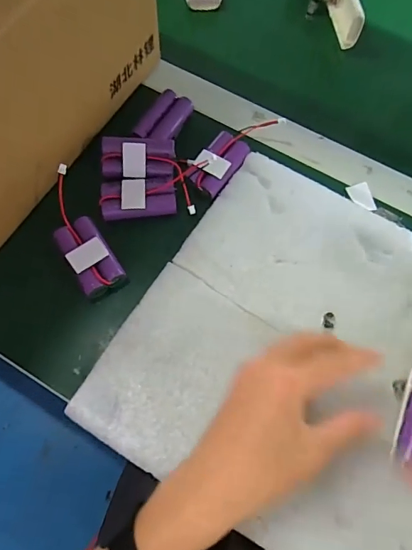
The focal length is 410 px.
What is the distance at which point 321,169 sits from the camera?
405 mm

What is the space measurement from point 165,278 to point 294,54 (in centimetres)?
35.4

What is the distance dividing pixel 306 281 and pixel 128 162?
0.627ft

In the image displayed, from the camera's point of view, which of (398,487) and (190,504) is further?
(398,487)

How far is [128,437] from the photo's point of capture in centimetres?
29.9

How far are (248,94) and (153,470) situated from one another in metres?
0.45

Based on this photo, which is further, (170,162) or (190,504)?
(170,162)

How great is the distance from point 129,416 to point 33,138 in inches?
8.77

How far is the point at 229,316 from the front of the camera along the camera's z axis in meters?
0.33

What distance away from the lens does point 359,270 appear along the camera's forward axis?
1.158ft

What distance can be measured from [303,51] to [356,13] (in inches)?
3.19

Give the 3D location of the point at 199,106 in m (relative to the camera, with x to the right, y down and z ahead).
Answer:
(-0.006, -0.174, 0.428)

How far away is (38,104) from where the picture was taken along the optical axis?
12.15 inches

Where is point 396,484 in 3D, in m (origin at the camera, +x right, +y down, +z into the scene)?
(0.130, 0.142, 0.280)

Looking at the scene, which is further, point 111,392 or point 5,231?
point 5,231

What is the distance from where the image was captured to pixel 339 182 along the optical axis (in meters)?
0.40

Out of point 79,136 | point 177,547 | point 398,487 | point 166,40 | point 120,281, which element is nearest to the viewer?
point 177,547

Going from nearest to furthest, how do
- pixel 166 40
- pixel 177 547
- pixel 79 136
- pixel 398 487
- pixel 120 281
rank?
1. pixel 177 547
2. pixel 398 487
3. pixel 120 281
4. pixel 79 136
5. pixel 166 40

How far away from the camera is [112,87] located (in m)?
0.39

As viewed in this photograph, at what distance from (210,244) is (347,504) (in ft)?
0.72

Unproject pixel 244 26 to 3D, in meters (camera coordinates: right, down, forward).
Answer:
(0.047, -0.301, 0.500)

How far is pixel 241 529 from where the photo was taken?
26.9cm

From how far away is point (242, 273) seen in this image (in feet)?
1.14
